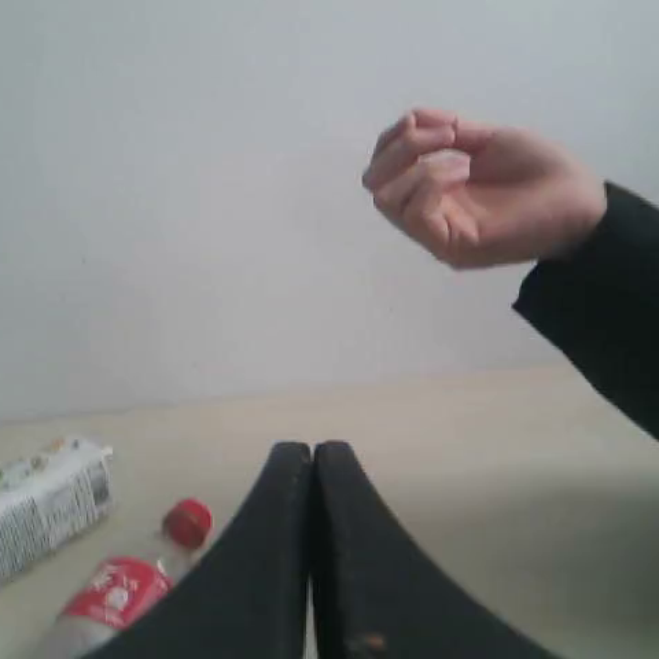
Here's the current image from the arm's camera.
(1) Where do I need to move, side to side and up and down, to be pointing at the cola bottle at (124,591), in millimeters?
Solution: left by 99, down by 204
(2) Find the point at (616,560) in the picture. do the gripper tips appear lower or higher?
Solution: higher
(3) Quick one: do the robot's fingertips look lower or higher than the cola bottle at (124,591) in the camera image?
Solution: higher
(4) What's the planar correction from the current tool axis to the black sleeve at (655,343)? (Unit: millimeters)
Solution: right by 174, down by 64
